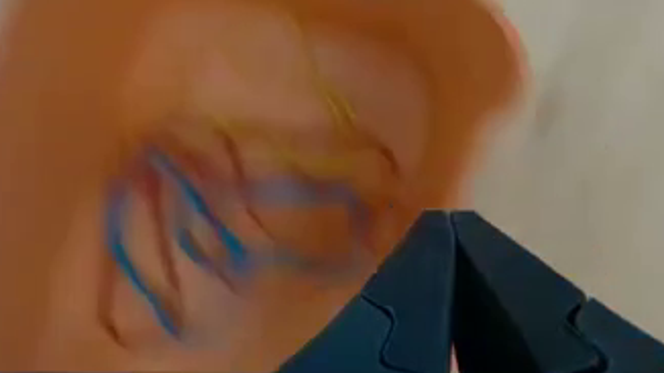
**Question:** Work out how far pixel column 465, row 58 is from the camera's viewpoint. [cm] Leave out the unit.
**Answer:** 21.6

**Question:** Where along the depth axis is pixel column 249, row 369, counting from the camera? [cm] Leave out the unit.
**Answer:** 25.8

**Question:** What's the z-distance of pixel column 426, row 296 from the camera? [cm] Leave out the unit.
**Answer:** 7.5

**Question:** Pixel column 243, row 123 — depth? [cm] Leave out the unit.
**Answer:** 25.6

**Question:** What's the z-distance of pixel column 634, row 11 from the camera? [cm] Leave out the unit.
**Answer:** 25.5

